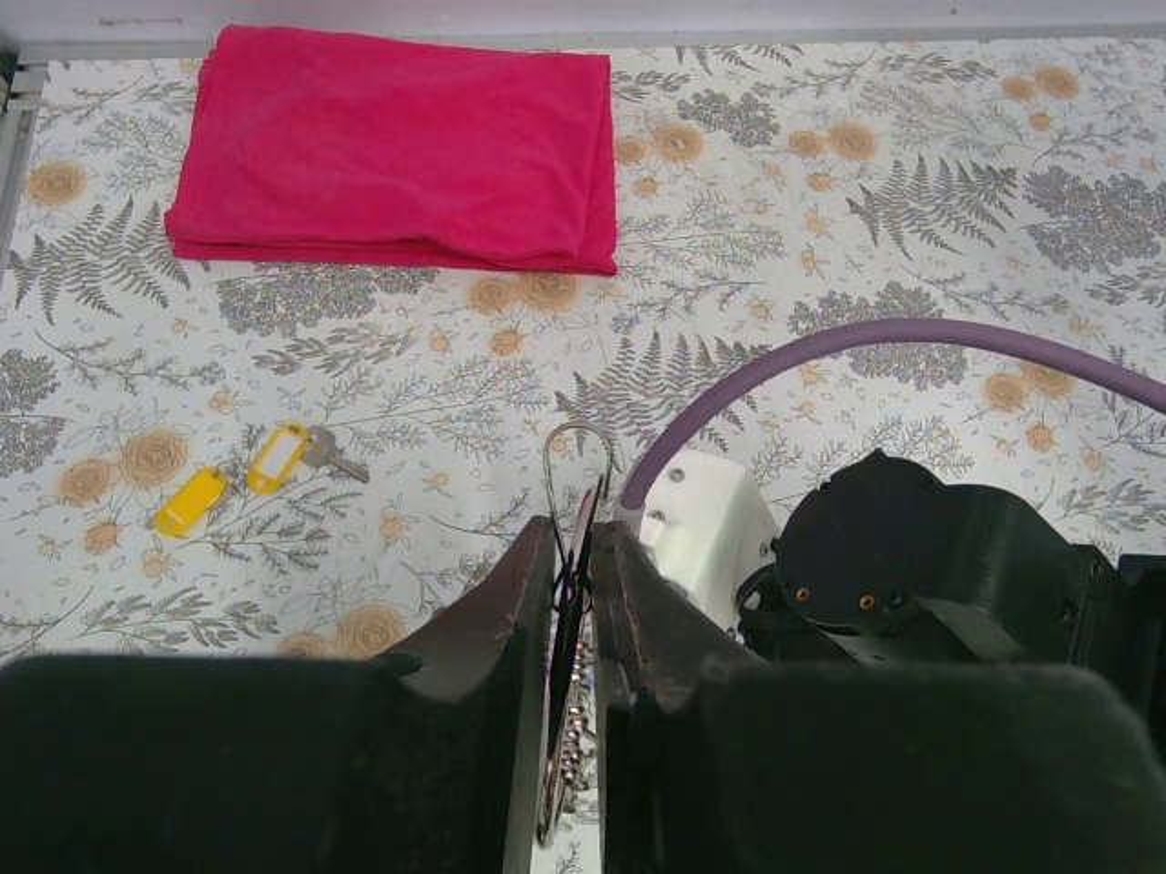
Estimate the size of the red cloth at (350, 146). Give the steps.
True span ≈ 30.7 cm
Edge pixels: (191, 140), (613, 158)
Span in the image = √((613 - 191)² + (158 - 140)²) = 422 px
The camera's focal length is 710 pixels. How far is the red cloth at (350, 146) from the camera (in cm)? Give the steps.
Distance from the camera = focal length · true span / span in the image = 710 · 30.7 / 422 = 51.7 cm
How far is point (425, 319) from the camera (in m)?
0.486
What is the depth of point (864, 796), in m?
0.030
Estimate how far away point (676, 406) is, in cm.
47.5
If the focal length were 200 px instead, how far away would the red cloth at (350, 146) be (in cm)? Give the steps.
Distance from the camera = focal length · true span / span in the image = 200 · 30.7 / 422 = 14.5 cm
